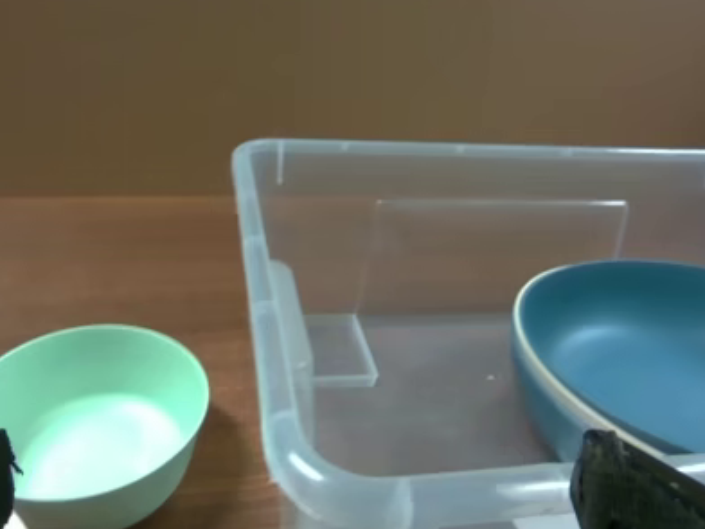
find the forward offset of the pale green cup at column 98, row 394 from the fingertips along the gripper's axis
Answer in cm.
20.1 cm
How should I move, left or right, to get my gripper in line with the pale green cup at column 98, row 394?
left
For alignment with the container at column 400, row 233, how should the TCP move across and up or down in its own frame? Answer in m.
0.071 m right, 0.094 m down
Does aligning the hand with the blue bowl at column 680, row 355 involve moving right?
yes
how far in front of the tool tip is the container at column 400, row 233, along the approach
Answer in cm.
29.8 cm
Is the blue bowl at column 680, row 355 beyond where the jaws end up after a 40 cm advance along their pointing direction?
no
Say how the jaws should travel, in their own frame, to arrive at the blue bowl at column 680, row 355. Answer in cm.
24.6 cm right, 15.1 cm down, 23.4 cm forward
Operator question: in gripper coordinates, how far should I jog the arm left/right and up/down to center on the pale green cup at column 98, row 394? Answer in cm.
11.7 cm left, 15.5 cm down
